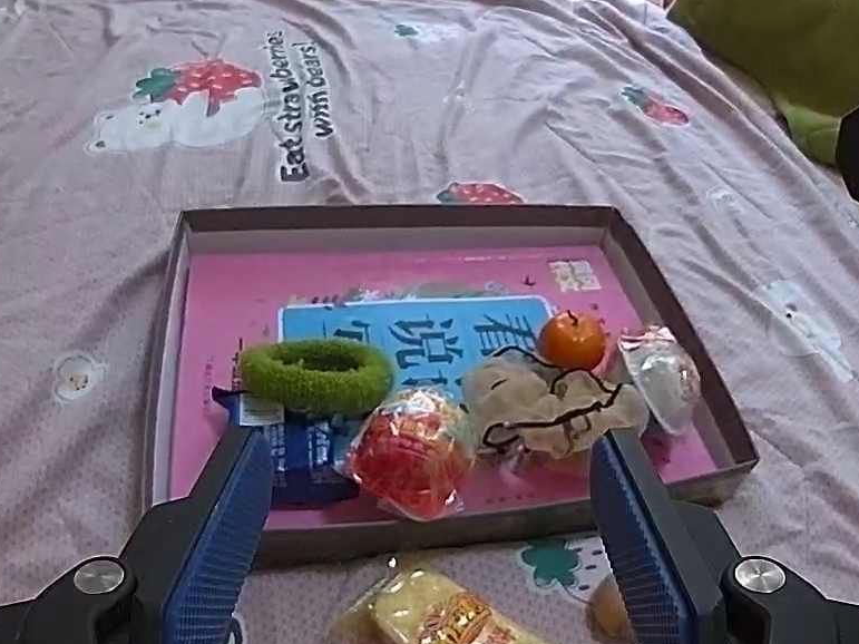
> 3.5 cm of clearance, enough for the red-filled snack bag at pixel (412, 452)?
No
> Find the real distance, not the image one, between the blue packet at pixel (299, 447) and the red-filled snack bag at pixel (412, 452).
5.8 cm
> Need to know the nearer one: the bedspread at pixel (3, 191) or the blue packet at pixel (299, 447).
The blue packet
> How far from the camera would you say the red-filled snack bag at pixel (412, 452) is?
28.1 cm
